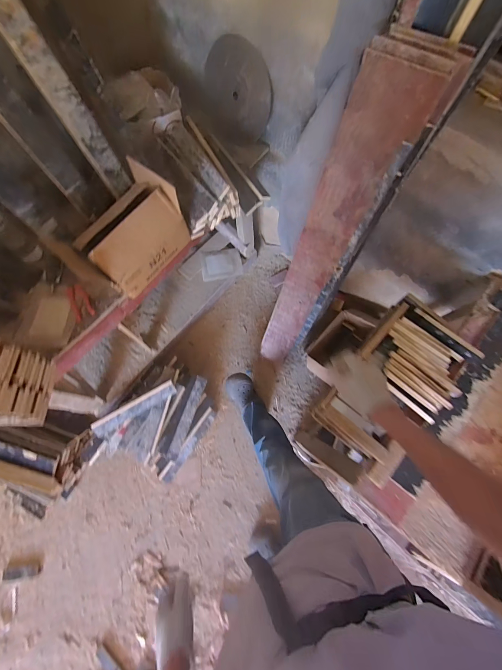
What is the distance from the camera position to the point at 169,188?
813mm

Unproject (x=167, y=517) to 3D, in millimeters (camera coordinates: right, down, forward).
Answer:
(-376, 817, 1292)

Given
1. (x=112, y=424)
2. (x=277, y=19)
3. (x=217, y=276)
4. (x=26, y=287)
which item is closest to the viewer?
(x=277, y=19)

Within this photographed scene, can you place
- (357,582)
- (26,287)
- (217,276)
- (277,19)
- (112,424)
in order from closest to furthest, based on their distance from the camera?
1. (357,582)
2. (277,19)
3. (26,287)
4. (112,424)
5. (217,276)

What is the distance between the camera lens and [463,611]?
1171 mm

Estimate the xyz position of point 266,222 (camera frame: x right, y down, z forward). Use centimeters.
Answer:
(8.1, -59.2, 151.8)

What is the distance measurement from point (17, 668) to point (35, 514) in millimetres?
509

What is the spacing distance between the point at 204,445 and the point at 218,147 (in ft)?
4.23

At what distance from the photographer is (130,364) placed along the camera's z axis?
53.95 inches

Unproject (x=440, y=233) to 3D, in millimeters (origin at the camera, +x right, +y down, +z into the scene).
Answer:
(600, -321, 911)

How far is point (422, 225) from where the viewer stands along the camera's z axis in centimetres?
94.5

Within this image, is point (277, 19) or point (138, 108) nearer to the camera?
point (277, 19)

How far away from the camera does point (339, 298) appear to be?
146.7 cm

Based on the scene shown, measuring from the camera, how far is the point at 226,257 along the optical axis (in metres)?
1.50

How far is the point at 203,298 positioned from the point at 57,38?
0.97 meters

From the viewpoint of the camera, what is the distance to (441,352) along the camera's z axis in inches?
30.98

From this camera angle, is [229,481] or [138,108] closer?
[138,108]

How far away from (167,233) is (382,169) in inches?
23.56

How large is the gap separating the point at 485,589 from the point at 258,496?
83.3cm

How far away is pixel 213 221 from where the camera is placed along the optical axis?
96.3cm

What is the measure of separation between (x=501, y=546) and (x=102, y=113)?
1.22 metres

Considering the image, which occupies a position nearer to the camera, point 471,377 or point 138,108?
point 471,377

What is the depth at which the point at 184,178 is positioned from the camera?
94.2 cm
